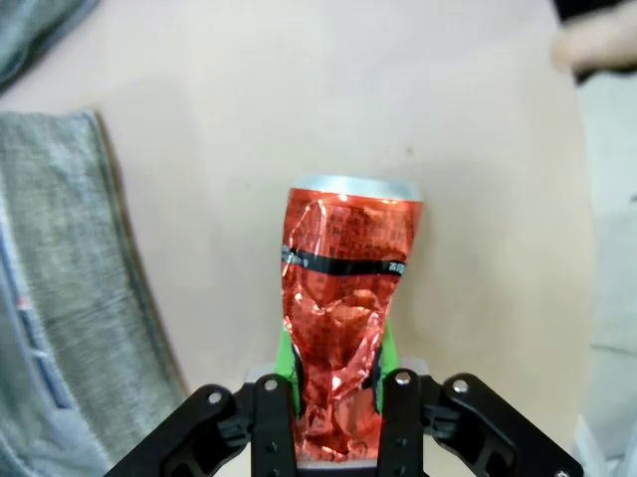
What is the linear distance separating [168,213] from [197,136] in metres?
0.049

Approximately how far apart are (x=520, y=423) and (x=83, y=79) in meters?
0.306

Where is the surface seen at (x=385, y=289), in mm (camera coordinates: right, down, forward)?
(22, 13, 117)

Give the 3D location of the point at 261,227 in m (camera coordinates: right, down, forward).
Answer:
(-0.030, -0.011, 0.192)

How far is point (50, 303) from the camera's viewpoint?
0.491ft

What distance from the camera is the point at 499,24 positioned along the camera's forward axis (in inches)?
5.49

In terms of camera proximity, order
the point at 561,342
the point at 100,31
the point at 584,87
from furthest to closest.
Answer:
the point at 100,31, the point at 561,342, the point at 584,87

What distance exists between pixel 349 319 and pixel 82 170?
0.174 meters

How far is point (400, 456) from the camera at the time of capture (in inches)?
3.06

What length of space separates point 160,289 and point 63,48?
20.9 cm

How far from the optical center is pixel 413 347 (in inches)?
7.29

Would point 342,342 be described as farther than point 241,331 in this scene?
No

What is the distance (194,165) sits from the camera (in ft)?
0.638

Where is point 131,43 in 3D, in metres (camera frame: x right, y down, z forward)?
(-0.120, -0.134, 0.189)

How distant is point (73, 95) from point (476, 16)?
0.265 m

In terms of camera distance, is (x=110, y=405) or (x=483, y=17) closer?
(x=483, y=17)

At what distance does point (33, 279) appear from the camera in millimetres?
142

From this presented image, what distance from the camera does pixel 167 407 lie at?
0.210 meters

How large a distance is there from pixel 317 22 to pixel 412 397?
0.568 feet

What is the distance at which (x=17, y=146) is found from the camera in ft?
0.453

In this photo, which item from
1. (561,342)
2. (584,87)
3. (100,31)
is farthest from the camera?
(100,31)

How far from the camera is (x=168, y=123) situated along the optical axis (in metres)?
0.193

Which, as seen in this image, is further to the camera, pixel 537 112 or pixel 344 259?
pixel 537 112
